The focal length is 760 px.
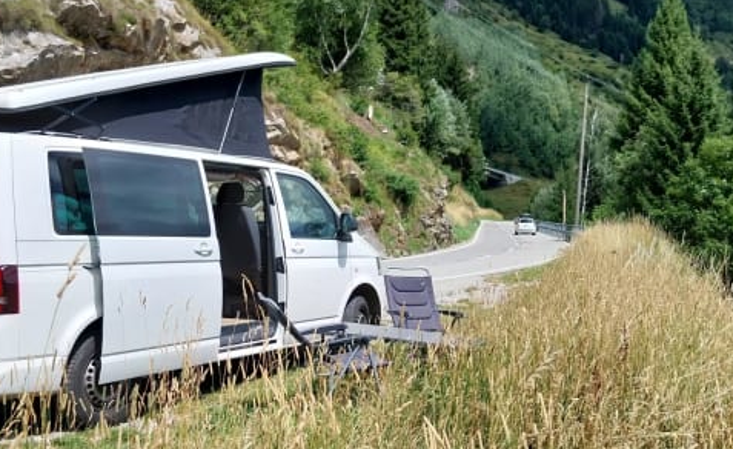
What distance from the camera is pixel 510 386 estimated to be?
12.5 ft

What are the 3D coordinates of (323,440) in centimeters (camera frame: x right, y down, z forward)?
(-16, 82, 282)

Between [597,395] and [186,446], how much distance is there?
6.93 ft

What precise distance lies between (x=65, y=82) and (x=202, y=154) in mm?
1278

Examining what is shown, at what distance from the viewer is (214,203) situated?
7954mm

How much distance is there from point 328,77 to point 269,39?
12.6m

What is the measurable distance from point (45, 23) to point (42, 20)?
89 millimetres

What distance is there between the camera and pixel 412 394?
4.03 m

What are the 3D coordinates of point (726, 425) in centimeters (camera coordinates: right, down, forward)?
(162, 91, 358)

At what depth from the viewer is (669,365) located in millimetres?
4332

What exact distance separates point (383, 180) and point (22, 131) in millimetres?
26296

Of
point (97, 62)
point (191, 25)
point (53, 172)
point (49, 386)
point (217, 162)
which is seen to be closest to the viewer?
point (49, 386)

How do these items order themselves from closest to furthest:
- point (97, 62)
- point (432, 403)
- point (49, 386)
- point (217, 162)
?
1. point (49, 386)
2. point (432, 403)
3. point (217, 162)
4. point (97, 62)

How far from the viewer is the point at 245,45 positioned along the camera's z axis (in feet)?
93.2

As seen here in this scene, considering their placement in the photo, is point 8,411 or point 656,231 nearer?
point 8,411

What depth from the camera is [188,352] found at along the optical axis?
2.94 meters

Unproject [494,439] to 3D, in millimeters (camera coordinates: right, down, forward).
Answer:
(572, 971, 3455)

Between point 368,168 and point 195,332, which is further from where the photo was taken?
point 368,168

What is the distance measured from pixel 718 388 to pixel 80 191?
4.10 meters

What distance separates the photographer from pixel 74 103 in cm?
556

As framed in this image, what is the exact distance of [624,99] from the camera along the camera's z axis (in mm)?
51627

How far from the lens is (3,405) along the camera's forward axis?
4741 millimetres

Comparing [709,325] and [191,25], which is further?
[191,25]
